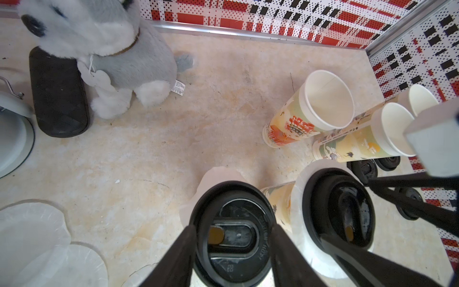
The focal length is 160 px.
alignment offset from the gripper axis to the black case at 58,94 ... Left: 28 cm, then up: 3 cm.
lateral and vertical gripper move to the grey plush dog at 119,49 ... Left: 14 cm, then up: 9 cm.
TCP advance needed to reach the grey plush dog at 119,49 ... 17 cm.
